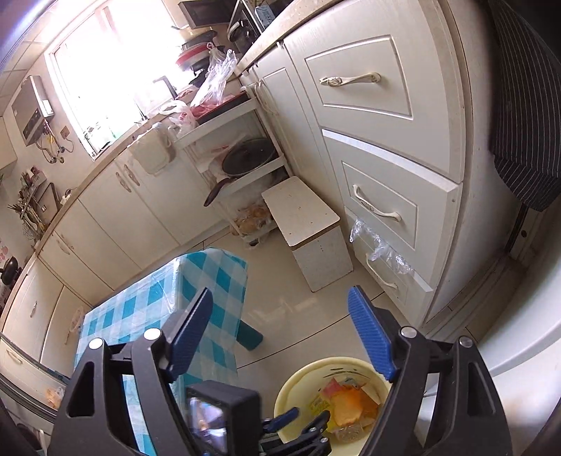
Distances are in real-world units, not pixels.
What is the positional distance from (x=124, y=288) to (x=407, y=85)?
1768 millimetres

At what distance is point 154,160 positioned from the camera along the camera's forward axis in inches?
31.61

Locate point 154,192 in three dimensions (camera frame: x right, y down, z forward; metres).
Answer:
(-0.666, -0.224, 0.979)

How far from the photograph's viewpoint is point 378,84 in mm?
186

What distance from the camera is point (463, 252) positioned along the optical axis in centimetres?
25.1

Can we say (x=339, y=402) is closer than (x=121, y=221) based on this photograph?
Yes

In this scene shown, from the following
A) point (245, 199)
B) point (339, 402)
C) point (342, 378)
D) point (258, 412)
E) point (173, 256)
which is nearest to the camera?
point (258, 412)

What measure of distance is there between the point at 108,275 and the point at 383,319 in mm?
1660

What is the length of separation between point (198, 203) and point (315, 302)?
79.4cm

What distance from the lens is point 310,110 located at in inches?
16.31

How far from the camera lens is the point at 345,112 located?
292 mm

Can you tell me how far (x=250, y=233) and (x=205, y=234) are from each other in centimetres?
37.4

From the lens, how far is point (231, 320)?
0.541m

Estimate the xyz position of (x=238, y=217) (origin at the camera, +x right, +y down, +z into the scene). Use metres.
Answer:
(-0.197, -0.081, 0.987)

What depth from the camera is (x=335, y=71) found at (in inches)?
9.38

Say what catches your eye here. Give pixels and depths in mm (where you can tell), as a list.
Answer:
- bright window [105,70]
- blue checked cloth [151,309]: 373 mm
- tiled floor [298,316]: 705 mm
- small stool [305,214]: 669 mm
- open shelf [255,176]: 872 mm
- counter [116,151]: 784 mm

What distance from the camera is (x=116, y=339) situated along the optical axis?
346 mm

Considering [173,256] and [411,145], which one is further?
[173,256]
